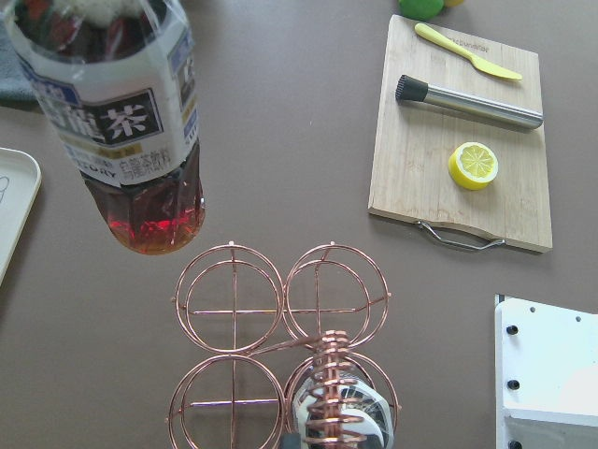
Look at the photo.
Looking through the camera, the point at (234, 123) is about 54.9 cm away.
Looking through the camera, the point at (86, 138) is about 17.2 cm away.
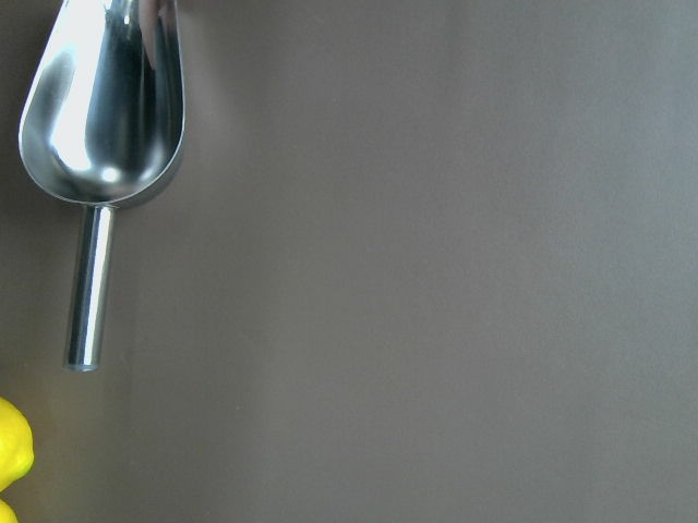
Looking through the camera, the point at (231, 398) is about 33.9 cm away.
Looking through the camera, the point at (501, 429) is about 33.6 cm away.
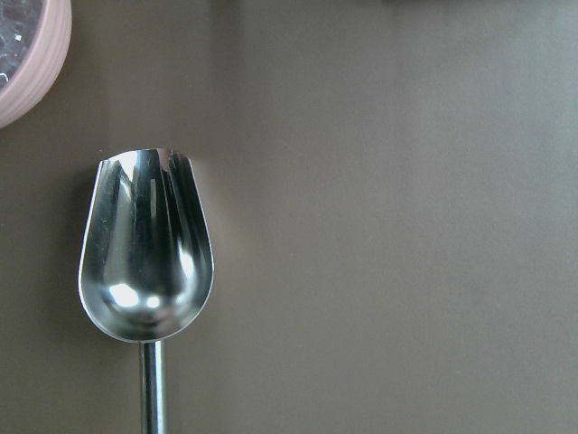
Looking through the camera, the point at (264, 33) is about 33.8 cm away.
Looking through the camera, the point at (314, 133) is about 34.2 cm away.
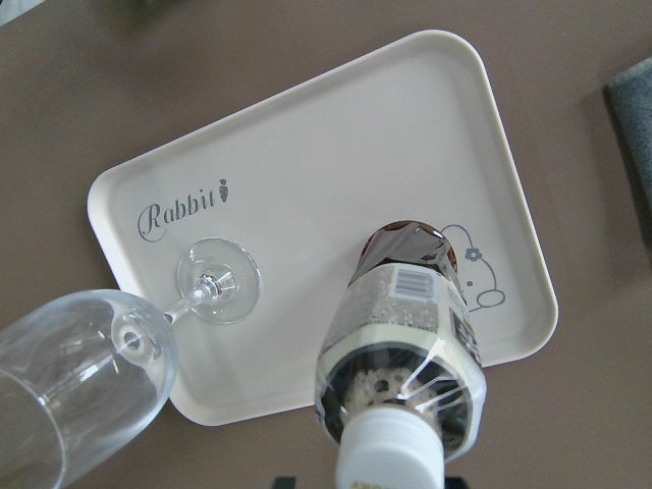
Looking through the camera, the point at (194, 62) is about 32.9 cm away.
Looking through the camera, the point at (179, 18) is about 32.5 cm away.
